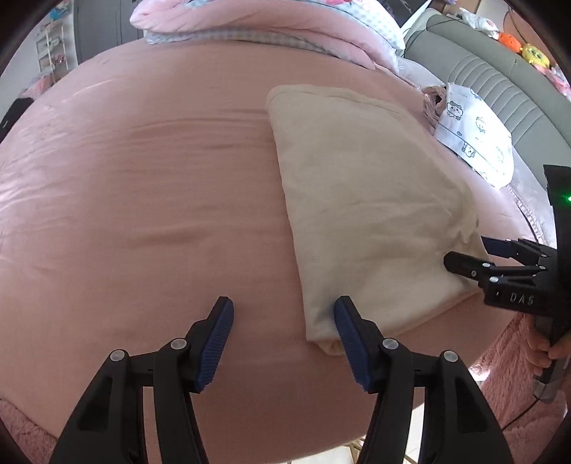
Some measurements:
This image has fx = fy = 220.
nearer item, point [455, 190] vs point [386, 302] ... point [386, 302]
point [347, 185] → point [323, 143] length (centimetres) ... 4.2
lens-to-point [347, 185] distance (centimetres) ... 14.3
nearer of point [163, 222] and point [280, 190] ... point [163, 222]
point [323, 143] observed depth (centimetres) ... 15.6
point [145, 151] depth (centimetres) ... 17.1
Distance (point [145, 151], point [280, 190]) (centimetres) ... 14.2
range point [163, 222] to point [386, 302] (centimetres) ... 16.1
